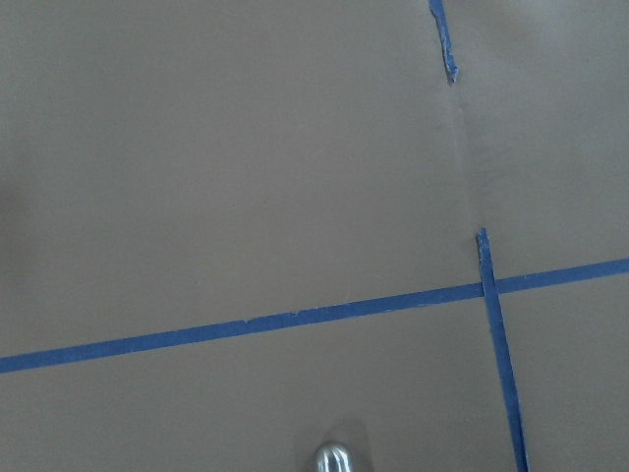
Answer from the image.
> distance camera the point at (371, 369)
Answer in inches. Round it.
Somewhere near 12 in.
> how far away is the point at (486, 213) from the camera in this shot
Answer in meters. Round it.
Close to 0.32 m.
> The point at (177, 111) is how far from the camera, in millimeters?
About 318 mm from the camera.
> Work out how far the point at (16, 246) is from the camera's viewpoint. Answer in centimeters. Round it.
I'd estimate 30 cm.
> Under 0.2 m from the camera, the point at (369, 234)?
No
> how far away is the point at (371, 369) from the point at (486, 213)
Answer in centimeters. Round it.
About 13 cm, straight-line.
